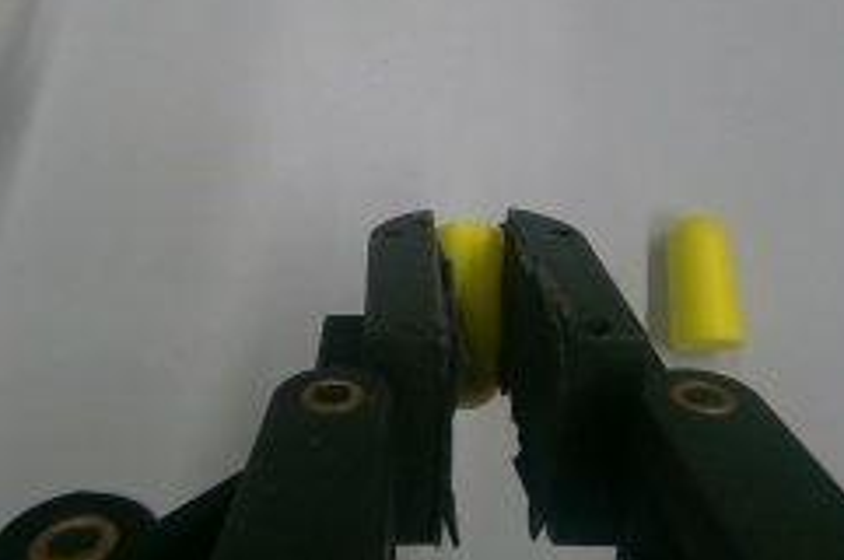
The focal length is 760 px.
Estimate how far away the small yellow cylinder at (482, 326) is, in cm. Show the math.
Real size ≈ 2.2 cm
Endpoints: (468, 223), (492, 396)
Size in the image = √((492 − 468)² + (396 − 223)²) = 175 px
Depth = focal length × real size ÷ size in the image = 760 × 2.2 ÷ 175 = 9.6 cm
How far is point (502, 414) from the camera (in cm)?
13.6
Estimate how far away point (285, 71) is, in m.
0.15
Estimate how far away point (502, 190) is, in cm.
15.0
